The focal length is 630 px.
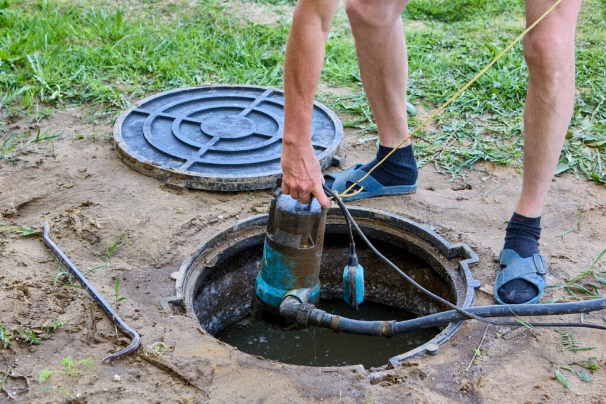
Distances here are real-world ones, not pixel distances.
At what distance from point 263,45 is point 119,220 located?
2213 mm

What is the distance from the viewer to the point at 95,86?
395cm

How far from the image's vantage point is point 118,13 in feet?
15.6

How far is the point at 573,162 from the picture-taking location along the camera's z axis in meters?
3.30

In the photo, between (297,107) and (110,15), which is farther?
(110,15)

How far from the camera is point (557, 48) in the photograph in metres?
2.25

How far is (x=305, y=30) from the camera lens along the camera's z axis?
200 cm

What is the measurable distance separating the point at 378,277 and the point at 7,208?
1764 millimetres

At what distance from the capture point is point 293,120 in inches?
81.7

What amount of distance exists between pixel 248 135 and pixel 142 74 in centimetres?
125

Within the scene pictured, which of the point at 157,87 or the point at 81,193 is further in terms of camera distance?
the point at 157,87

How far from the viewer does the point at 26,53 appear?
13.8 feet

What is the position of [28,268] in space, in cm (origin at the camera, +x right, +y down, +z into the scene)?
(-108, 26, 249)

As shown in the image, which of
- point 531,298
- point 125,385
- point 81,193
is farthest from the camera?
point 81,193

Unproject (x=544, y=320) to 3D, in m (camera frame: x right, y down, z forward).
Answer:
(0.86, 0.43, 2.26)

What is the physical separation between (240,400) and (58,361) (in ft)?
2.04

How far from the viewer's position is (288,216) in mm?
2199

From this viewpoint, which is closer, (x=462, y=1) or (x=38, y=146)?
(x=38, y=146)

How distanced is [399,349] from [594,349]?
1.01 metres

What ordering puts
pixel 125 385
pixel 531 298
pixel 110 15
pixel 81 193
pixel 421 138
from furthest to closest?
1. pixel 110 15
2. pixel 421 138
3. pixel 81 193
4. pixel 531 298
5. pixel 125 385

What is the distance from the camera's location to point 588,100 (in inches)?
153

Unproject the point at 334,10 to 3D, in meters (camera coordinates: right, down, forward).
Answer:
(0.10, -0.61, 2.03)

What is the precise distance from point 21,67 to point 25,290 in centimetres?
231
